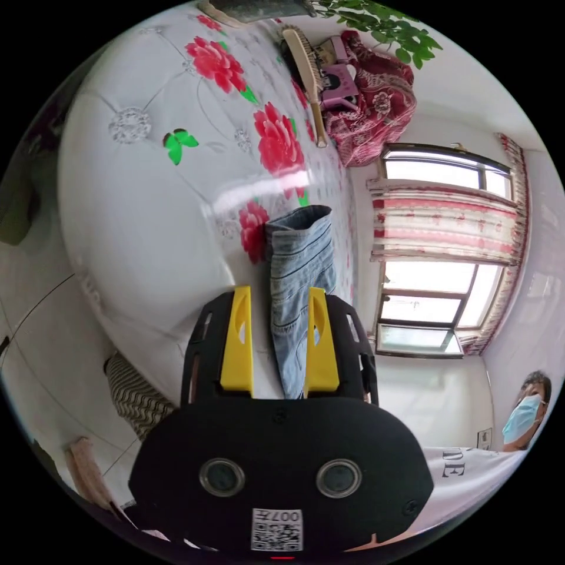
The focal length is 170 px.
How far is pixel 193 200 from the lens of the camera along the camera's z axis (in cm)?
9.7

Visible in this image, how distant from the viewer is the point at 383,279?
1869 millimetres

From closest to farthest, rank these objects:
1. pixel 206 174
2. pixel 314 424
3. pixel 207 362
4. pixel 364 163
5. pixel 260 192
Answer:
pixel 314 424 < pixel 207 362 < pixel 206 174 < pixel 260 192 < pixel 364 163

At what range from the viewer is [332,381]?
0.204 ft

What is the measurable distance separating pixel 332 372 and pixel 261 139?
25.3cm

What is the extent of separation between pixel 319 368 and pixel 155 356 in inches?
4.02

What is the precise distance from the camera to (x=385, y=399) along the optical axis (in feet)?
5.181

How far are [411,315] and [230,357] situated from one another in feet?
9.069

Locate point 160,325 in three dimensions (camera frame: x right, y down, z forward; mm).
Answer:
(-78, 24, 85)

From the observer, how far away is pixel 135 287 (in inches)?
2.80

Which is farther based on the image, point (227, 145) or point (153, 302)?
point (227, 145)

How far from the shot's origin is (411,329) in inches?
80.59

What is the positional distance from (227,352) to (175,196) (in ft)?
0.330

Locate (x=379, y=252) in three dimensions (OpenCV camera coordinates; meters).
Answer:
(0.979, -0.354, 1.525)

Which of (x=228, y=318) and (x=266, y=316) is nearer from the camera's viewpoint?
(x=228, y=318)

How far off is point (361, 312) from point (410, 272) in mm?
836

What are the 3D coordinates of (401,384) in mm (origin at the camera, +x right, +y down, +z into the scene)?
(1575, 1306, 1668)

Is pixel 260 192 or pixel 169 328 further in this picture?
pixel 260 192

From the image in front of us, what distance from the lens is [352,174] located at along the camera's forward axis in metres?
1.295

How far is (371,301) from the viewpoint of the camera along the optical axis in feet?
6.333

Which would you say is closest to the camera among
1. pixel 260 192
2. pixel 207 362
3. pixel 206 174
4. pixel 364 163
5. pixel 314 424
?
pixel 314 424

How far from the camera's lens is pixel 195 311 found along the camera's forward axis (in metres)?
0.106

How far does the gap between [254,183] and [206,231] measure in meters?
0.092
